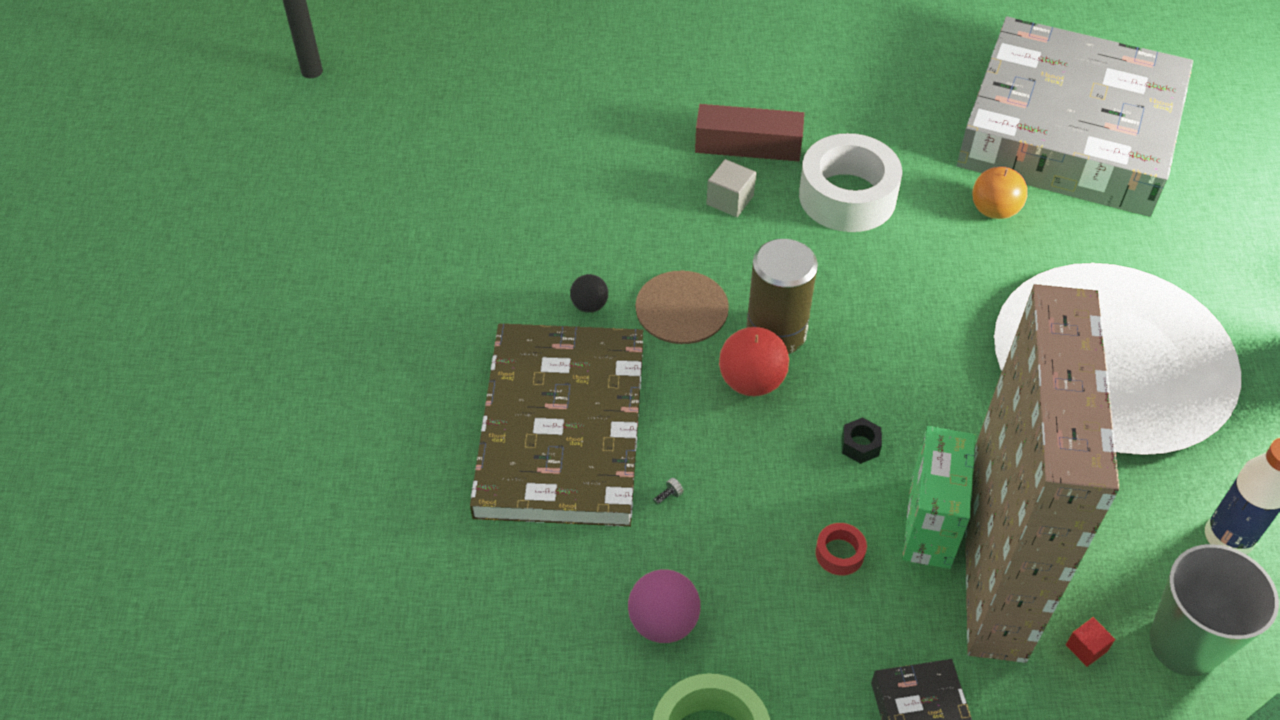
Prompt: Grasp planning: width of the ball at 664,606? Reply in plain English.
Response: I'd say 0.06m.

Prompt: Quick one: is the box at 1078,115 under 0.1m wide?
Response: Nope

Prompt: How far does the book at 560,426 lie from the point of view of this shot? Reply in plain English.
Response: I'd estimate 1.35m.

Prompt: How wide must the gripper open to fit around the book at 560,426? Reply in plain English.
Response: I'd put it at 0.16m.

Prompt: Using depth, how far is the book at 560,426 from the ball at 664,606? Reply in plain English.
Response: About 0.25m.

